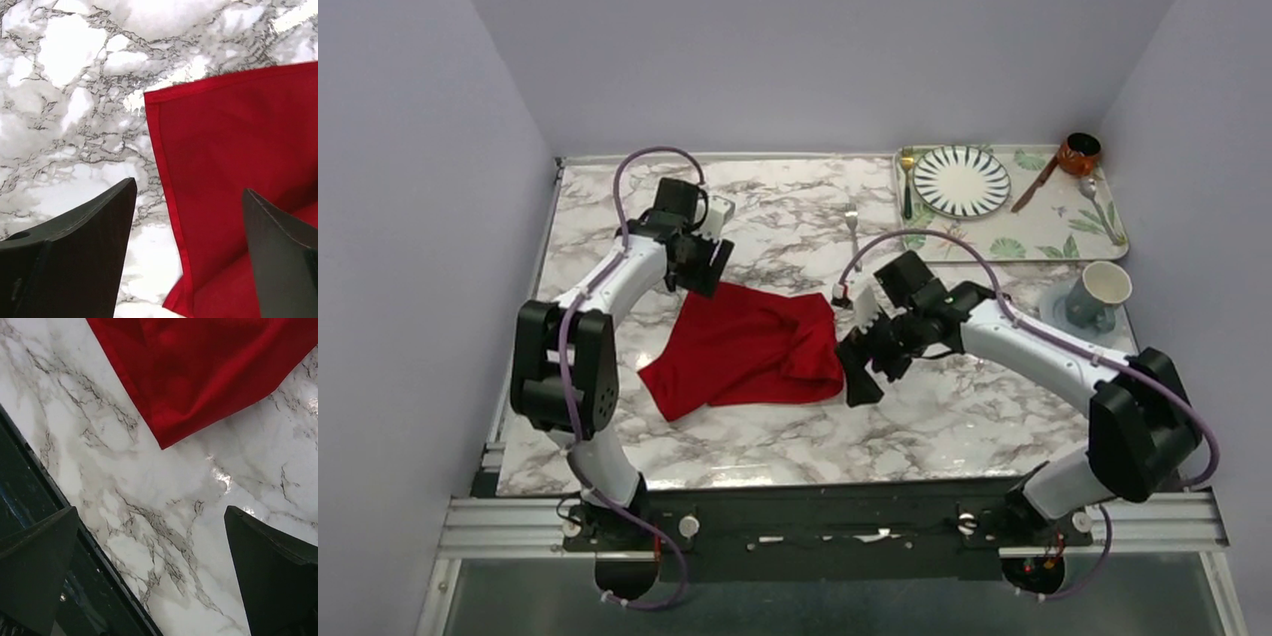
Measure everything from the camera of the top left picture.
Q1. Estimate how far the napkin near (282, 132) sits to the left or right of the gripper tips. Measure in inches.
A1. 3 in right.

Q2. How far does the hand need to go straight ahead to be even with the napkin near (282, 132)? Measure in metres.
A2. 0.06 m.

